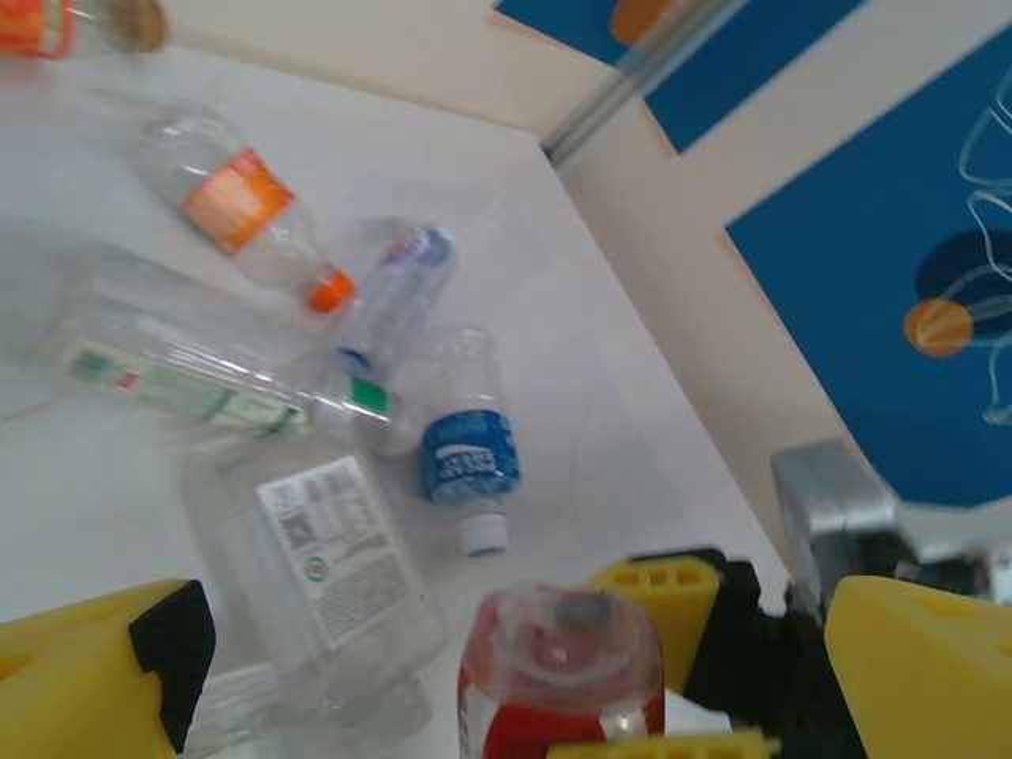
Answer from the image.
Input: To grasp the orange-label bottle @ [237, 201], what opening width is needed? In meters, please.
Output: 0.056 meters
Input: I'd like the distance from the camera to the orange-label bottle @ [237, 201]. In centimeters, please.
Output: 38.2 centimeters
